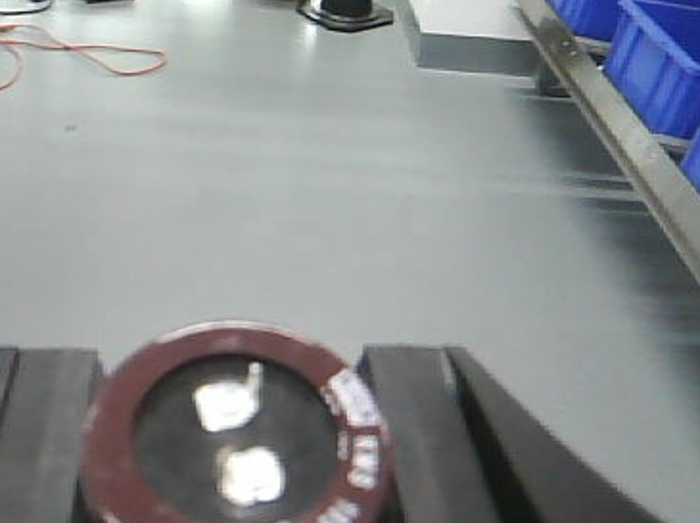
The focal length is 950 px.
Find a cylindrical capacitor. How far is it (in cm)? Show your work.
Position in the image: (238, 447)
Edges: (83, 485), (388, 485)
Span in pixels = 388 - 83 = 305 px
Physical span ≈ 2.9 cm
Distance from the camera = focal length × physical span / span in pixels = 950 × 2.9 / 305 = 9.0 cm
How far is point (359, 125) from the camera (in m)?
2.450
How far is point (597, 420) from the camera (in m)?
1.633
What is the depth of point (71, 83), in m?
2.535
